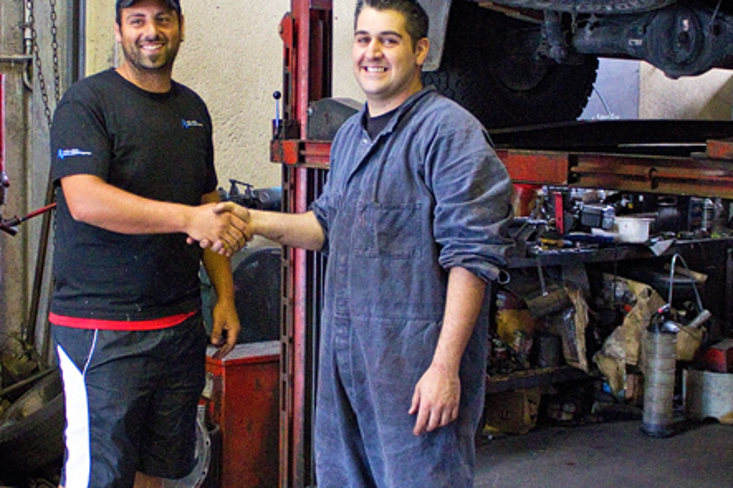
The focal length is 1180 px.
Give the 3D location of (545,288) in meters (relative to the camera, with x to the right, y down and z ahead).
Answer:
(0.96, 0.24, 6.42)

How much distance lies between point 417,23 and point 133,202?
2.77 ft

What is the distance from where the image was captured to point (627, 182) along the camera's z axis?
360 cm

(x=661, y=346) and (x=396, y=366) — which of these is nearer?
(x=396, y=366)

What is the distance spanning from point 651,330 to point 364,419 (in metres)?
3.82

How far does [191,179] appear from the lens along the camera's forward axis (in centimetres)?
325

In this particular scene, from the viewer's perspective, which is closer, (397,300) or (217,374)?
(397,300)

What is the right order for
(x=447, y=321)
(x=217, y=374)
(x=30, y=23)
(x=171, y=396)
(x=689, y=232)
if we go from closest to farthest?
1. (x=447, y=321)
2. (x=171, y=396)
3. (x=217, y=374)
4. (x=30, y=23)
5. (x=689, y=232)

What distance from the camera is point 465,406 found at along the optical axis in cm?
288

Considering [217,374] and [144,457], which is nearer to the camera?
[144,457]

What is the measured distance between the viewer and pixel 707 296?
7712 mm

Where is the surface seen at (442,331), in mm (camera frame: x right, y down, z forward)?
(176, 203, 2767)

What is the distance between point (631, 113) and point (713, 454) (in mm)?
3485

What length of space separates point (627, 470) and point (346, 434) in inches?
122

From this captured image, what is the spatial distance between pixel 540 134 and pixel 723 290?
11.6 ft

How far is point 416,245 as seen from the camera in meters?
2.83

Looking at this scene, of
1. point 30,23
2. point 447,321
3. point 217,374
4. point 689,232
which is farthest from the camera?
point 689,232

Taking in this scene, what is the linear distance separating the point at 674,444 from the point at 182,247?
3871 millimetres

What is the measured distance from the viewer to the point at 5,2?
241 inches

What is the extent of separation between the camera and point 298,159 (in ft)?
14.9

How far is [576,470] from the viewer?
226 inches

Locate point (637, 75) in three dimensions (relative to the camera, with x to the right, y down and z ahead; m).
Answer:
(2.03, -1.27, 8.90)

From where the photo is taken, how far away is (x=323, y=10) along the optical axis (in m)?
4.67
